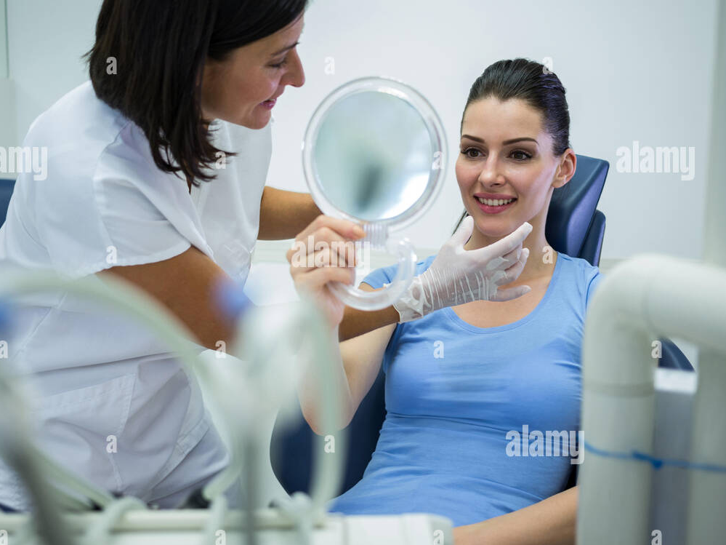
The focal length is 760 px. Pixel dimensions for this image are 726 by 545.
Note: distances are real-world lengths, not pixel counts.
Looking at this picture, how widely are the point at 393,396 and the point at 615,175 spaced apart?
1800 mm

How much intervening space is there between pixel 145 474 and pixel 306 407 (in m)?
0.28

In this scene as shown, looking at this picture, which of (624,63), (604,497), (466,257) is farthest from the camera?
(624,63)

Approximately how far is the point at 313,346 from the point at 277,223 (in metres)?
1.11

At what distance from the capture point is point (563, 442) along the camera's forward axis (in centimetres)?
122

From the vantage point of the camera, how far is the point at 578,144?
2831mm

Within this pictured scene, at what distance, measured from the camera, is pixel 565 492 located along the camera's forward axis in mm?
1130

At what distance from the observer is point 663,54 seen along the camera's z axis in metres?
2.77

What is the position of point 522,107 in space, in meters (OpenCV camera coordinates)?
(0.30, -0.31, 1.47)

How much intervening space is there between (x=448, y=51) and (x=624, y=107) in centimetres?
67

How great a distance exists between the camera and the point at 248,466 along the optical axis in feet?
1.24

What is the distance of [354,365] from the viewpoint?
135 cm

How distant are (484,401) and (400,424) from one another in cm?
16

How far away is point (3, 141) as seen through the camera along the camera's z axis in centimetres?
291

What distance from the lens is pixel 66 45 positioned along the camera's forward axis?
9.76 feet

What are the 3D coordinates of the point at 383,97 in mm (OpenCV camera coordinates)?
(25, -221, 972)

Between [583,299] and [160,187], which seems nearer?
[160,187]

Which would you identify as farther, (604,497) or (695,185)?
(695,185)

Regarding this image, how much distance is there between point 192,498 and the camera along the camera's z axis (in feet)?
3.56

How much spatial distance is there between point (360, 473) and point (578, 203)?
701 millimetres

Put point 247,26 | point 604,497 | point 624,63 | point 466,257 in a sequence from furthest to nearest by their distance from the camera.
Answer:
1. point 624,63
2. point 466,257
3. point 247,26
4. point 604,497

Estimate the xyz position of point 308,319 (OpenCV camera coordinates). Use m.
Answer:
(-0.03, 0.03, 0.44)

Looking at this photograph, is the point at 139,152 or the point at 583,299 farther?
the point at 583,299
